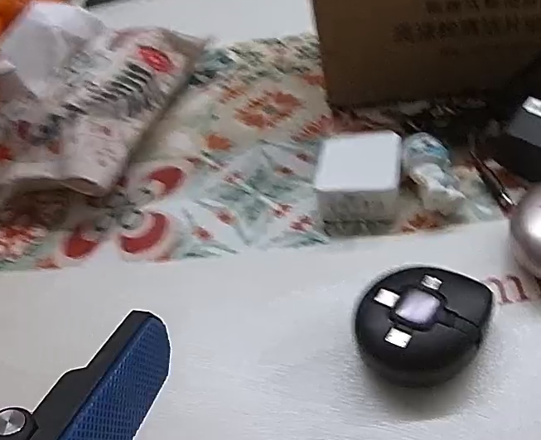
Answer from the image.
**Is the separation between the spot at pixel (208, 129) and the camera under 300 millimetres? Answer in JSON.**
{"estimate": false}

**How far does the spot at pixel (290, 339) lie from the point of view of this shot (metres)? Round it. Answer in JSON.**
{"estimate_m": 0.23}

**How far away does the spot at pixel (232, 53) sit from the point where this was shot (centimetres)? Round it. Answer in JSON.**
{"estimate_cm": 48}

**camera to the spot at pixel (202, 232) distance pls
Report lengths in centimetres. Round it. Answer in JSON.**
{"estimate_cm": 30}

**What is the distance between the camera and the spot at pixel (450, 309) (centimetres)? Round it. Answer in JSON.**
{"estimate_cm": 19}

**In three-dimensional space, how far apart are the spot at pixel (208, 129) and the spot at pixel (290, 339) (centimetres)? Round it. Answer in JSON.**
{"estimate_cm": 20}

